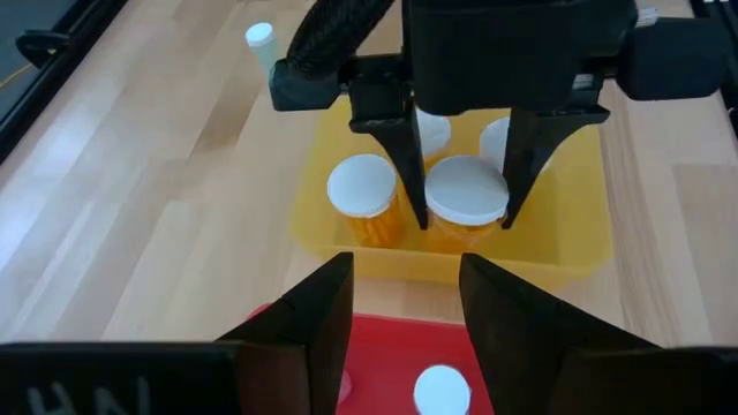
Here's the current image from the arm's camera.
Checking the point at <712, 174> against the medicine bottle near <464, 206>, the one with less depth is the medicine bottle near <464, 206>.
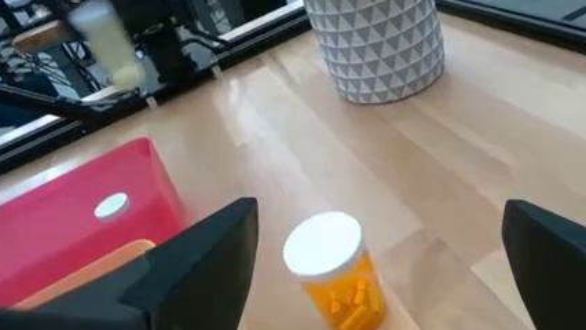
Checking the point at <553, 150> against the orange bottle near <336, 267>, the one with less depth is the orange bottle near <336, 267>.
